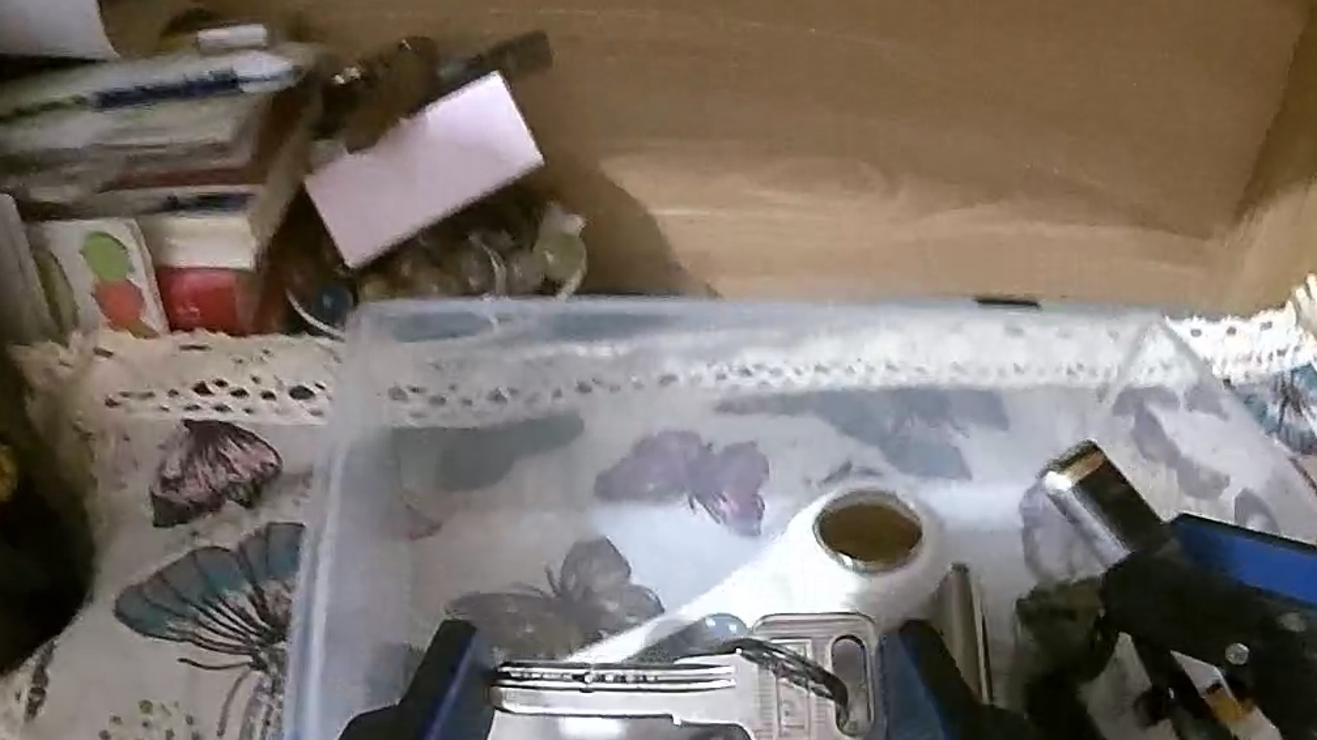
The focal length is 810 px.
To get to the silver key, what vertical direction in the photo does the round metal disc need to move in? Down
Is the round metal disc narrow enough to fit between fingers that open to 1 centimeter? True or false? False
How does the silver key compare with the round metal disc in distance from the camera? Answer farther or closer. Closer
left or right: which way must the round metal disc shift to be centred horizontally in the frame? Left
